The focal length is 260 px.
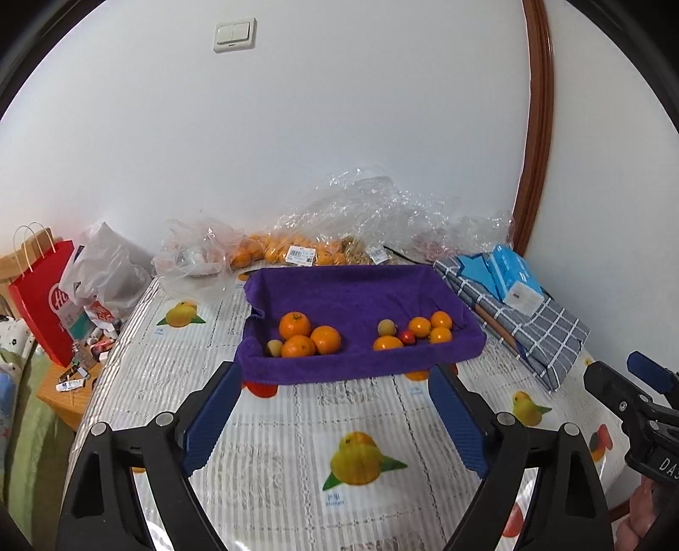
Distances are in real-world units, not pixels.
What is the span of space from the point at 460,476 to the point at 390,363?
166 millimetres

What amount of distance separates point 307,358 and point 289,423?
0.079m

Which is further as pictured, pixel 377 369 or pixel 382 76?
pixel 382 76

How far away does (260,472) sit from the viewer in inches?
8.07

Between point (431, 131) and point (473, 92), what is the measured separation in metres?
0.184

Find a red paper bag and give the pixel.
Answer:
(40, 296)

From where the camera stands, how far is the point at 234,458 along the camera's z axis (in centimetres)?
21.4

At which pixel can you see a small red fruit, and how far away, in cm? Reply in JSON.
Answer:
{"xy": [408, 336], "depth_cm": 35.2}

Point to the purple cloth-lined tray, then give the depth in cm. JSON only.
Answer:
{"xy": [361, 292], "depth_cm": 46.3}

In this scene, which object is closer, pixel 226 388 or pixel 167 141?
pixel 226 388

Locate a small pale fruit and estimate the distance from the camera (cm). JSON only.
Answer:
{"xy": [275, 348], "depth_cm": 31.7}

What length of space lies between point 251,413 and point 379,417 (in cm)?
14.5

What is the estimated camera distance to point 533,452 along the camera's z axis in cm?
5.3

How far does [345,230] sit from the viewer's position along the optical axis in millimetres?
557

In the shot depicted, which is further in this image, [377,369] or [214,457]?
[377,369]

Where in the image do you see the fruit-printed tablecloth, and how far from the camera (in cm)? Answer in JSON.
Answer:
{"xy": [297, 424], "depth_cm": 25.9}

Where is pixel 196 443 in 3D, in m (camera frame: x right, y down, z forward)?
(-0.044, 0.047, 0.064)

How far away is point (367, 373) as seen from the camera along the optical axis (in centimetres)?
31.2

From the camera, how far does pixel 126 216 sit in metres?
0.497

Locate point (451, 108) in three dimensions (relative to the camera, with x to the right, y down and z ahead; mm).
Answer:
(283, -452, 469)

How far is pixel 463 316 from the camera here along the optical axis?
384 mm

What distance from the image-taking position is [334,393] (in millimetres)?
297
